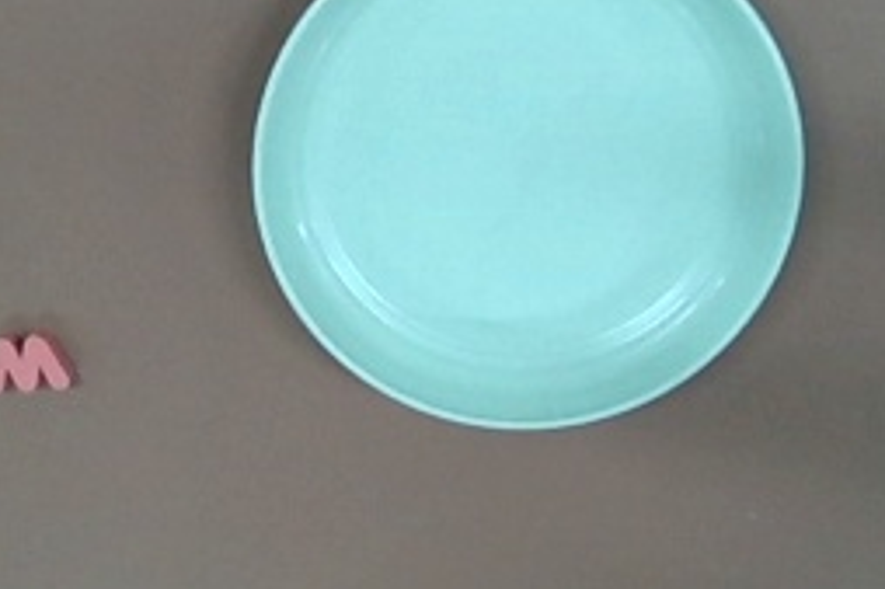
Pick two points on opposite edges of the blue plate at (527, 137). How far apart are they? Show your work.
True size ≈ 19.6 cm
Edge pixels: (256, 165), (799, 165)
Size in pixels = 799 − 256 = 543 px
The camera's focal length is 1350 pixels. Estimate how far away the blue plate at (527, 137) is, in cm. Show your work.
Distance from the camera = focal length × true size / size in pixels = 1350 × 19.6 / 543 = 48.7 cm
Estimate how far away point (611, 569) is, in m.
0.56
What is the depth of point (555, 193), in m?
0.51
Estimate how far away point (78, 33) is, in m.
0.51
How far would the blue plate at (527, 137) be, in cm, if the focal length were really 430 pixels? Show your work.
Distance from the camera = focal length × true size / size in pixels = 430 × 19.6 / 543 = 15.5 cm
